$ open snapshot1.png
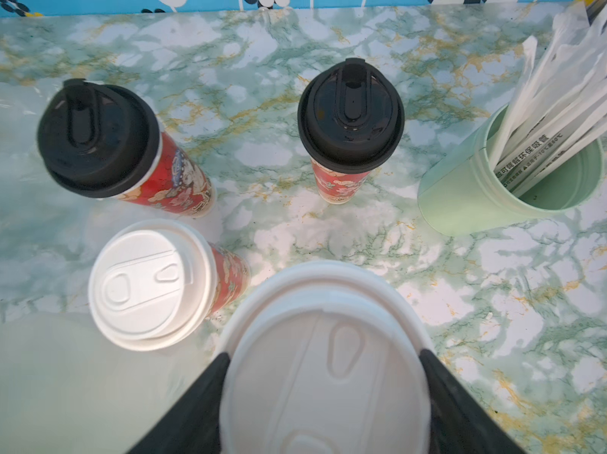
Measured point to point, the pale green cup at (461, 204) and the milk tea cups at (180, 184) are 30.5 cm apart.
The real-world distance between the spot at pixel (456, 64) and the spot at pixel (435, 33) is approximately 6.4 cm.
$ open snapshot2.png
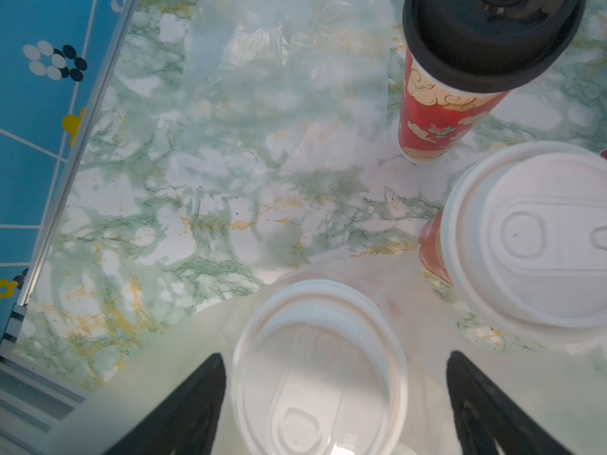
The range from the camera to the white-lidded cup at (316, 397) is 11.6 cm.
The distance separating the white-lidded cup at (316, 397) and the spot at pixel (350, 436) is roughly 2.1 cm.
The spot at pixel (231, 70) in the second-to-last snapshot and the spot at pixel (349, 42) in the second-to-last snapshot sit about 20.0 cm from each other.
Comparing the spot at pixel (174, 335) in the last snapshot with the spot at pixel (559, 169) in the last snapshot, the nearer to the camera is the spot at pixel (559, 169) in the last snapshot.
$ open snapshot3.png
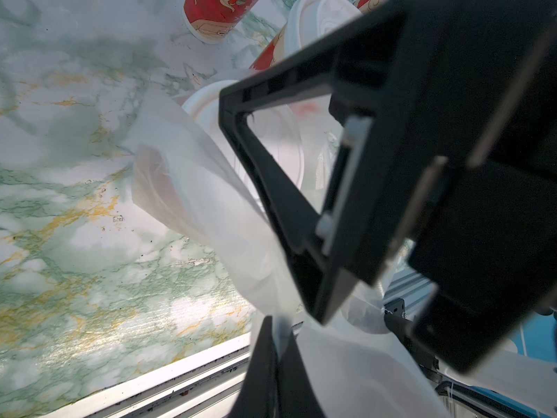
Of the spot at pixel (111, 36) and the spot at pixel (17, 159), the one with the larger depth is the spot at pixel (111, 36).
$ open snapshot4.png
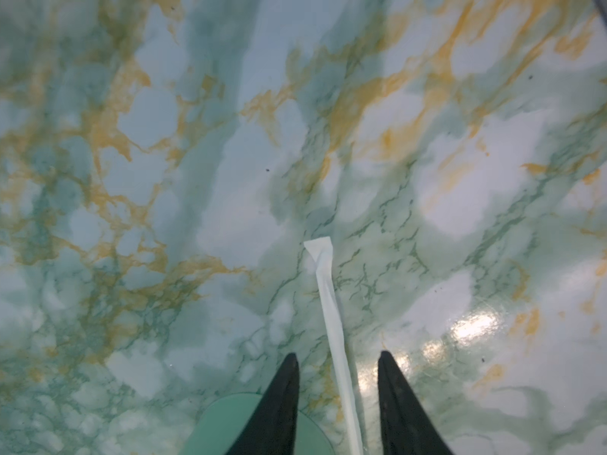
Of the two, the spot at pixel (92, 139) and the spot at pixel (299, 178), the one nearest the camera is the spot at pixel (299, 178).
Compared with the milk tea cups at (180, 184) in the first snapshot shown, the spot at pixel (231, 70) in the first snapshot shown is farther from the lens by 14.1 cm.
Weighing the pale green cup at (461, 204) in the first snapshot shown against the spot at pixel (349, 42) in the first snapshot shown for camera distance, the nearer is the pale green cup at (461, 204) in the first snapshot shown.
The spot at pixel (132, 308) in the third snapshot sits 24.9 cm from the camera.
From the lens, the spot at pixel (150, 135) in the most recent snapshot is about 13.6 cm away.
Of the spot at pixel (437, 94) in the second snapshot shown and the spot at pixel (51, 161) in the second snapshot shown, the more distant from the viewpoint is the spot at pixel (51, 161) in the second snapshot shown.
